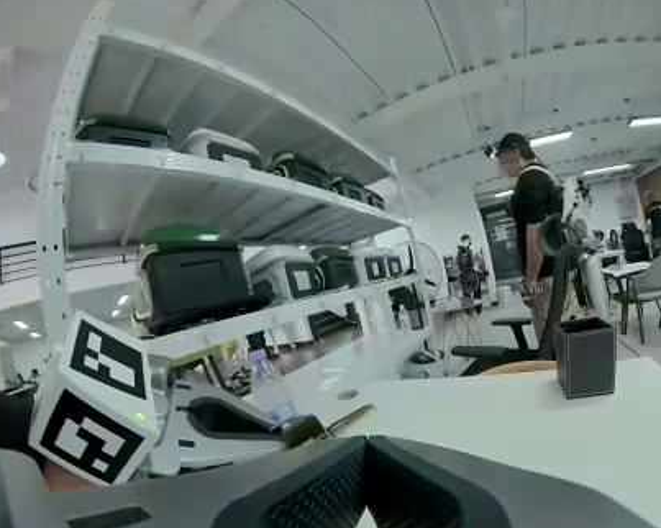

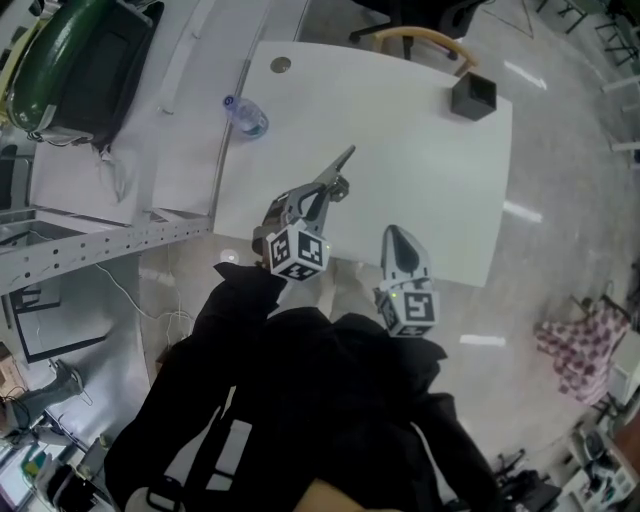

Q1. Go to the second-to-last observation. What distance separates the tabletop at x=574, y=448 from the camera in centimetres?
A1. Around 16 centimetres

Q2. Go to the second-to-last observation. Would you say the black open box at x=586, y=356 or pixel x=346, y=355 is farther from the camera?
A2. Pixel x=346, y=355

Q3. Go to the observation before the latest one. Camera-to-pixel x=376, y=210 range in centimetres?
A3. Around 138 centimetres

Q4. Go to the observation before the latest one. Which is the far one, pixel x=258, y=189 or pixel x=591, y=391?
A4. Pixel x=258, y=189

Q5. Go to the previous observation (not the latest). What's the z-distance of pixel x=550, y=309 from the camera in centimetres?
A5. Around 69 centimetres

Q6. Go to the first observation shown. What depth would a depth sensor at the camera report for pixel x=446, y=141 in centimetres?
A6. Around 322 centimetres

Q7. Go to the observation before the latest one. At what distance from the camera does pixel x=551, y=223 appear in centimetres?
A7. Around 76 centimetres

